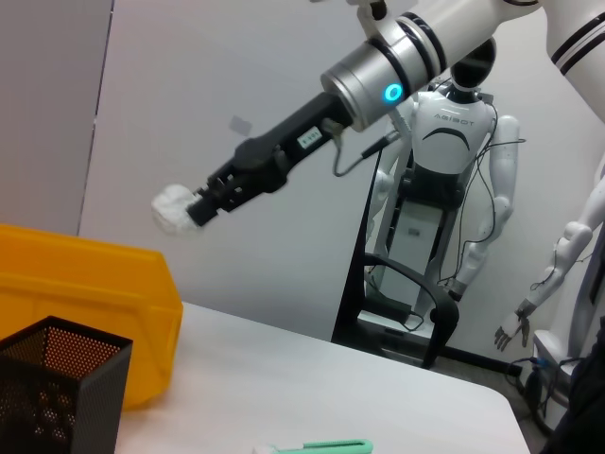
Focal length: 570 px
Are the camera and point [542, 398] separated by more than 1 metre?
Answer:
yep
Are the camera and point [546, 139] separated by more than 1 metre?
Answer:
yep
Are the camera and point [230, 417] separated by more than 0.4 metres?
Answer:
yep
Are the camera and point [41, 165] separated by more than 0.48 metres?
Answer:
yep
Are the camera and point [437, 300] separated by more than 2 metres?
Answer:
nope
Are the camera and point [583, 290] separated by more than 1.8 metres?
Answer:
yep
